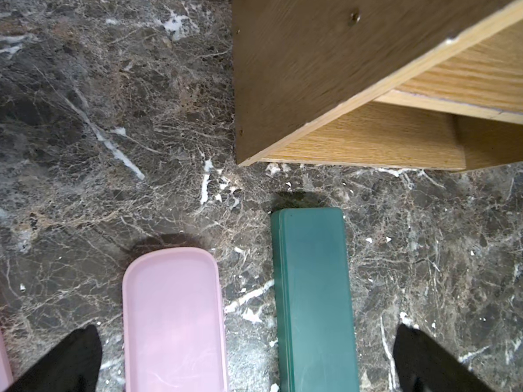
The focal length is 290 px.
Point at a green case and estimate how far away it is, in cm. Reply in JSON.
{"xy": [317, 341], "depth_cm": 25.7}
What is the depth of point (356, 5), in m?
0.14
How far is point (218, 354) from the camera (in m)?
0.23
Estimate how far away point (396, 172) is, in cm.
36.3
